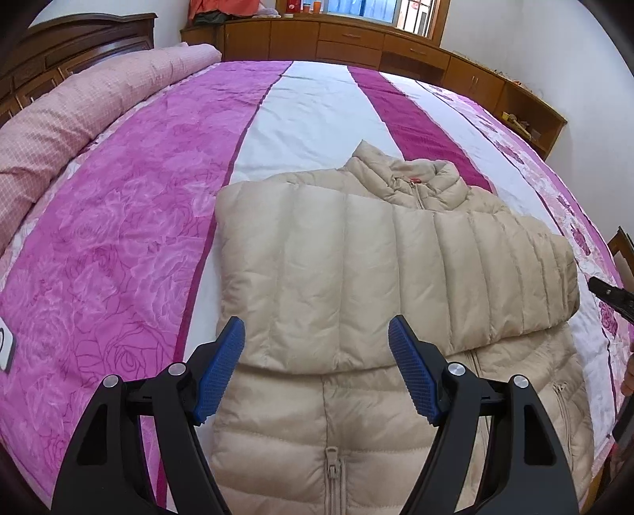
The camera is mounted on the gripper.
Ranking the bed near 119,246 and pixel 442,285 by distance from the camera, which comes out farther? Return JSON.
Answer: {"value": "bed near 119,246"}
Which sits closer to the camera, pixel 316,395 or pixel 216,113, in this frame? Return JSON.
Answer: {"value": "pixel 316,395"}
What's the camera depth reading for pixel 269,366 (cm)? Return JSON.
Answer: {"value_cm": 15.2}
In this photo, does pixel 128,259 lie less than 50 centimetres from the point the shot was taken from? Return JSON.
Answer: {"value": true}
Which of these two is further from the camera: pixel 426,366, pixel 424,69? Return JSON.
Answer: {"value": "pixel 424,69"}
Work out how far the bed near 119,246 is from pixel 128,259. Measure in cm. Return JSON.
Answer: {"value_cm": 3.3}
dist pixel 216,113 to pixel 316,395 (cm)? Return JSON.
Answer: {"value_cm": 57.1}
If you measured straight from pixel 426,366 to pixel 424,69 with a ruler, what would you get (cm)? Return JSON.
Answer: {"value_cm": 234.4}
